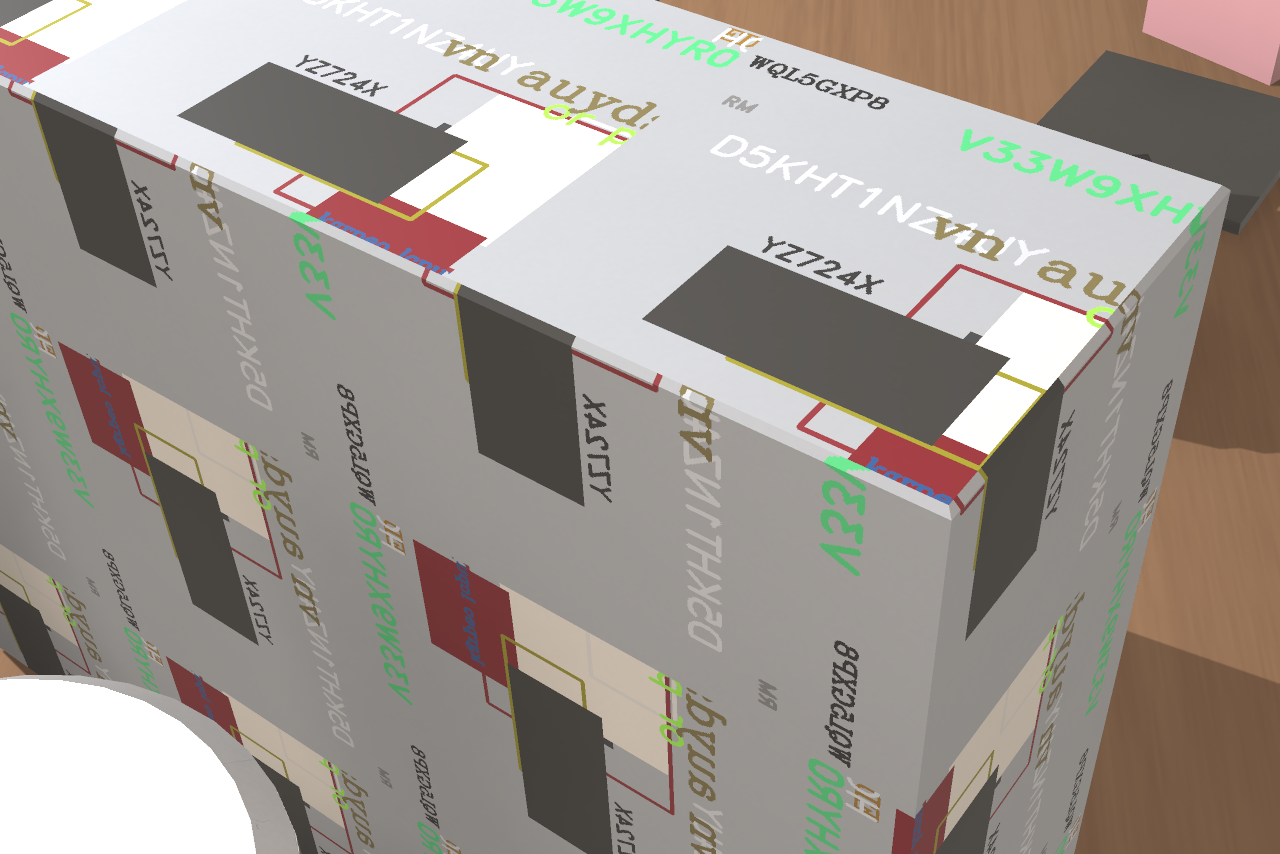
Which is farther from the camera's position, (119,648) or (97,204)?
(119,648)

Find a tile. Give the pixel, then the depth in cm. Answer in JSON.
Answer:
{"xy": [1178, 126], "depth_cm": 47.1}

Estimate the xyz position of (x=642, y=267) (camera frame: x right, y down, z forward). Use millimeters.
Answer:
(0, -17, 175)

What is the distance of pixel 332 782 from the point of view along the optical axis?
27.4 centimetres

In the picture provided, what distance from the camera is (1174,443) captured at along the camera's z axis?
38.0 cm

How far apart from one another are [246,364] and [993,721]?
10.0cm

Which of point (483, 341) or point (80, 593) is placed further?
point (80, 593)

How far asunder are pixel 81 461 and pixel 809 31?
1.062 feet

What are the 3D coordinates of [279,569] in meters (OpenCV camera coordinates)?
(-0.051, 0.020, 0.240)

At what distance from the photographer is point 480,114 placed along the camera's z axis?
19.9 cm

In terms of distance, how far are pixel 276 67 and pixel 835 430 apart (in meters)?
0.094

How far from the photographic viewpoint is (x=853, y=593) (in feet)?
0.531

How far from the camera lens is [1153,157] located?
0.460 meters

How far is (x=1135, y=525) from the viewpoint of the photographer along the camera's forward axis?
21.0cm

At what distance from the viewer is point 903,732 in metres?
0.170

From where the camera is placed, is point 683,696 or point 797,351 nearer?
point 797,351

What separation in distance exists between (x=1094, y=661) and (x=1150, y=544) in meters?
0.144

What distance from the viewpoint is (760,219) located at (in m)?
0.181
